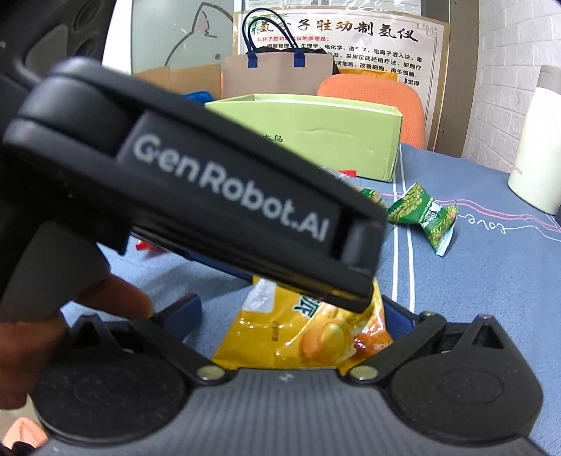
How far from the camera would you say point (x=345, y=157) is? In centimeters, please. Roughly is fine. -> 33 cm
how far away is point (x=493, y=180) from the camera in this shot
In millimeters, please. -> 385 mm
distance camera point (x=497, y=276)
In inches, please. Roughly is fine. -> 7 in
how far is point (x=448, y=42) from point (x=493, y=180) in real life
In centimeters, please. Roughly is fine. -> 82 cm
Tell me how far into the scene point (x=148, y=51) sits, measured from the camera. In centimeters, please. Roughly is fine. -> 116 cm
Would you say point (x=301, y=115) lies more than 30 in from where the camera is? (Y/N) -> N
